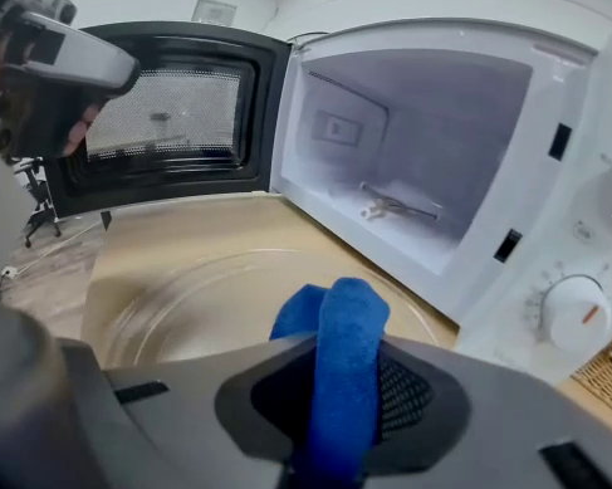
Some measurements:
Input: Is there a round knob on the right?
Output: Yes, there is a round white knob on the microwave's front panel.
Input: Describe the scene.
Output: A white microwave with a black-framed door stands on a light wooden surface, with its interior visible. A clear round glass plate lies in front of it, partly hidden by a grey gripper with blue fingers. Part of another dark and grey device shows at the upper left.
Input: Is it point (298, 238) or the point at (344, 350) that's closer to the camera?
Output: point at (344, 350)
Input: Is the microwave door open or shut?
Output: The microwave door is wide open.
